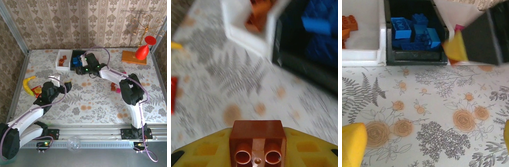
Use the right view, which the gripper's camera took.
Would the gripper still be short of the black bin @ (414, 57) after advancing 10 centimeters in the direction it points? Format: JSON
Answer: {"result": true}
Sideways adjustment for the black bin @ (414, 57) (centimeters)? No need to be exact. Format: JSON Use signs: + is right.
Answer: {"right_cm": -4}
